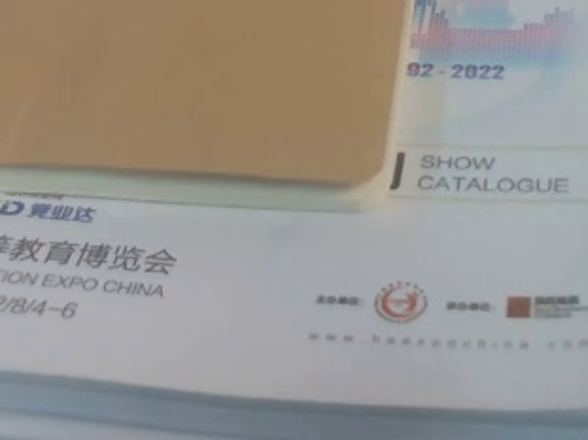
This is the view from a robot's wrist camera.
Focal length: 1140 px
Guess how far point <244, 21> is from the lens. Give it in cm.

~30 cm

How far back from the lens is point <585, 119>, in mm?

~281 mm

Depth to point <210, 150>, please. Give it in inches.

~11 in

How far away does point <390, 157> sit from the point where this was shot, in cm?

~27 cm

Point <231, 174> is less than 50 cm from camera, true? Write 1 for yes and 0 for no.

1

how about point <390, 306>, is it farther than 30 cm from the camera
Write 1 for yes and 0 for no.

0

